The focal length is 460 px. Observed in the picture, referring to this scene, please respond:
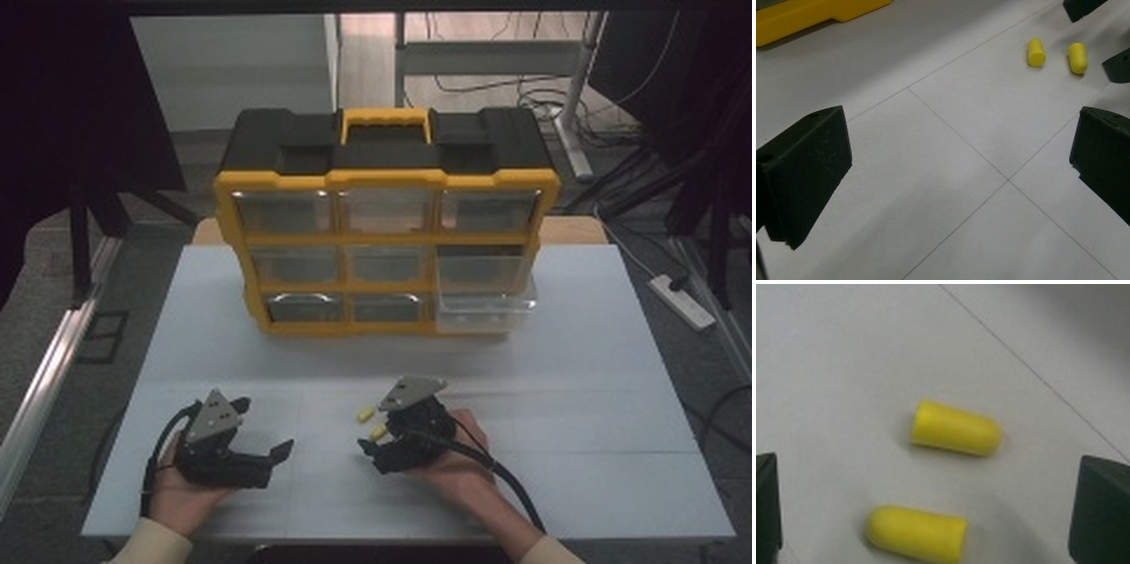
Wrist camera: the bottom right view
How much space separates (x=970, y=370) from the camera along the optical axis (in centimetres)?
15.1

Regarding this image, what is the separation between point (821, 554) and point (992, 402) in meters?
0.069

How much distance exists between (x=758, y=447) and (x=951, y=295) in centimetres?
8.6

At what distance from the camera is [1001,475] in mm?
133

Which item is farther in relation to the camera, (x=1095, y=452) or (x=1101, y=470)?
(x=1095, y=452)

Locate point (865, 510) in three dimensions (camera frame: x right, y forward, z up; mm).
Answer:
(-21, 122, -24)

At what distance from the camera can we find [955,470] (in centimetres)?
13.2

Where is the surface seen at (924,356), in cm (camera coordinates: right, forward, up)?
(-0.7, 15.2, 2.2)

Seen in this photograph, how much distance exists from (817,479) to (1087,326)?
4.13 inches

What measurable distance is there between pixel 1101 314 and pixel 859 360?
86mm

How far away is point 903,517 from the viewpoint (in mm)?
111

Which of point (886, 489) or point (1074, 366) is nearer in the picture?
point (886, 489)

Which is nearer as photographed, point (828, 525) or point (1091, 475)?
point (1091, 475)

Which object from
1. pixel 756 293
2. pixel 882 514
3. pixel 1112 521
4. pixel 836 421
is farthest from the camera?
pixel 756 293

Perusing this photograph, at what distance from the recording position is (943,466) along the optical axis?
13.2cm

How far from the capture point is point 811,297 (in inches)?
6.31

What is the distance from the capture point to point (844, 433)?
13.4cm

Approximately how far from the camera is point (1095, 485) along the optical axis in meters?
0.092

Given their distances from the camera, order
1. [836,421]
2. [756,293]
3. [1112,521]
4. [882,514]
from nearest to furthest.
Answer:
[1112,521]
[882,514]
[836,421]
[756,293]

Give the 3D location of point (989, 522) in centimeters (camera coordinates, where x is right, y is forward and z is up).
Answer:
(1.2, 12.5, -2.7)

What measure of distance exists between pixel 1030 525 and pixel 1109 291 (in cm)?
9.6

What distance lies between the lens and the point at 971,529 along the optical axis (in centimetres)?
12.3

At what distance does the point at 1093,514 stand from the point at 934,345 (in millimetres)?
83
